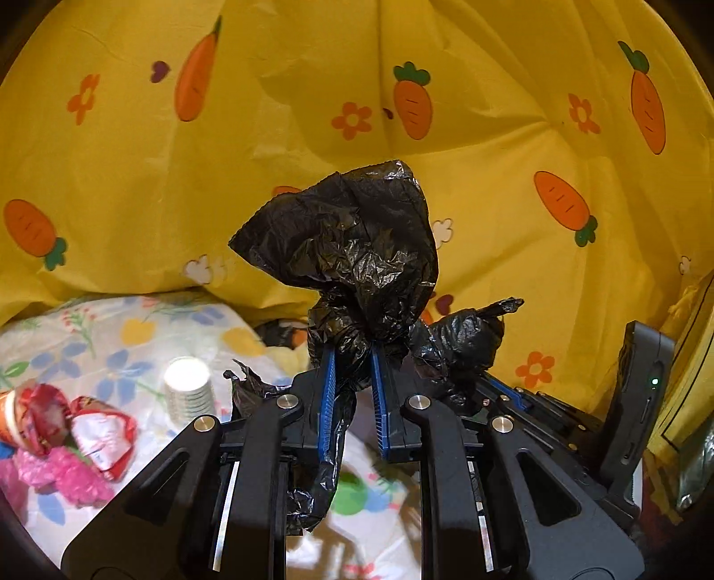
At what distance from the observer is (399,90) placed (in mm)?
421

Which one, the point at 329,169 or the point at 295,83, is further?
the point at 329,169

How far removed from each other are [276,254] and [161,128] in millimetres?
305

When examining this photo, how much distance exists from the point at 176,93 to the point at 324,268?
333 millimetres

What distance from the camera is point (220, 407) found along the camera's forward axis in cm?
28.5

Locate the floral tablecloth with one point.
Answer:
(111, 338)

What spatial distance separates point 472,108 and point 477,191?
0.558 feet

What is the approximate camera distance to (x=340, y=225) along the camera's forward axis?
0.378ft

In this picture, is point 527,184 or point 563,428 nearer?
point 563,428

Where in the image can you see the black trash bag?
(352, 249)

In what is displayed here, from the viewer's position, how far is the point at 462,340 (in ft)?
0.55

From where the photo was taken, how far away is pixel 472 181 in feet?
1.59

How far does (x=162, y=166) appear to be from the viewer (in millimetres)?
266

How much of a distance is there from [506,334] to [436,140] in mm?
425

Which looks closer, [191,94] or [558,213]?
[191,94]

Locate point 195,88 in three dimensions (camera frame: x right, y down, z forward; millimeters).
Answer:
(-204, -254, 237)

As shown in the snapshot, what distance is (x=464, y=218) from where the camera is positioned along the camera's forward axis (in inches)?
19.85

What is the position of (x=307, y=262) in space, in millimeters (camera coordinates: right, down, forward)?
(-20, -9, 116)

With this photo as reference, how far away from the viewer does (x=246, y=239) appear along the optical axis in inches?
4.68
